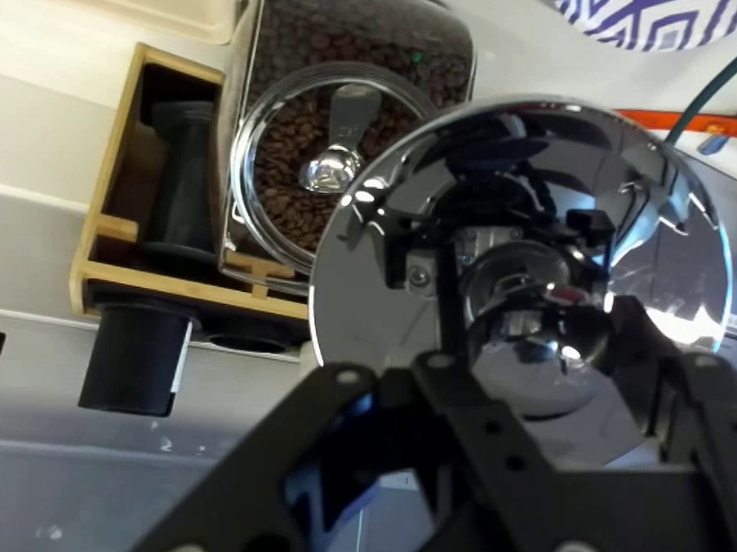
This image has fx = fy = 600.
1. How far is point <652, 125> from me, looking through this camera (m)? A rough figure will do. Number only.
0.48
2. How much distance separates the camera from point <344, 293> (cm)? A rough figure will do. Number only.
19
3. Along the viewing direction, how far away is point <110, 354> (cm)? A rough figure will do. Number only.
46
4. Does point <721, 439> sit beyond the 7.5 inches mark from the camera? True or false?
False
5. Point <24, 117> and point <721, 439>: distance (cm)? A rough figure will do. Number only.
60
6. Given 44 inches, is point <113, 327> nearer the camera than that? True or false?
True
